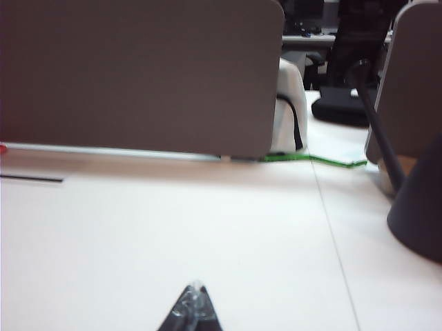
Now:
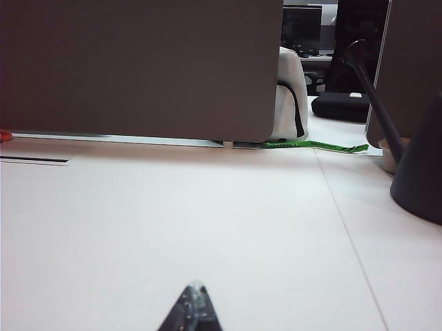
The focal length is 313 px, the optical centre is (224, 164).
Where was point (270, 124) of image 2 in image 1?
[269, 141]
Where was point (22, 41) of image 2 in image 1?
[12, 55]
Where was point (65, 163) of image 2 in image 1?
[61, 183]
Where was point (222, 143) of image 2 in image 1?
[219, 156]
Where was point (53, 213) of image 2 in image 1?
[51, 249]
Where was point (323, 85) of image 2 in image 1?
[325, 66]
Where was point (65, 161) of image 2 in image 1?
[61, 180]
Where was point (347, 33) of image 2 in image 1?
[350, 14]
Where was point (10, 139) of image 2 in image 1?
[4, 152]
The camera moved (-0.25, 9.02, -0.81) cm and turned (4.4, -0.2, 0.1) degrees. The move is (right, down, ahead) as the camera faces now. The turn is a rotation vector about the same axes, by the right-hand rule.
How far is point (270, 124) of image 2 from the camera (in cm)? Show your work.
In image 1: (269, 141)
Lens distortion: small
Without the rotation = (269, 141) rotated by (-4.4, 0.2, -0.1) degrees = (270, 165)
Parallax in y = 165 - 124 = 41 px
Pixels from centre = 165 - 164 = 1 px
Depth = (focal length * move down - pixels from centre * move ahead) / parallax = (313 * 9.02 - 1 * (-0.81)) / 41 = (2823.26 - (-0.81)) / 41 = 2824.07 / 41 = 68.9 cm
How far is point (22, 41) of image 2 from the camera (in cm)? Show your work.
In image 1: (12, 55)
Lens distortion: small
Without the rotation = (12, 55) rotated by (-4.4, 0.2, -0.1) degrees = (18, 82)
Parallax in y = 82 - 41 = 41 px
Pixels from centre = 82 - 164 = -82 px
Depth = (focal length * move down - pixels from centre * move ahead) / parallax = (313 * 9.02 - (-82) * (-0.81)) / 41 = (2823.26 - 66.42) / 41 = 2756.84 / 41 = 67.2 cm
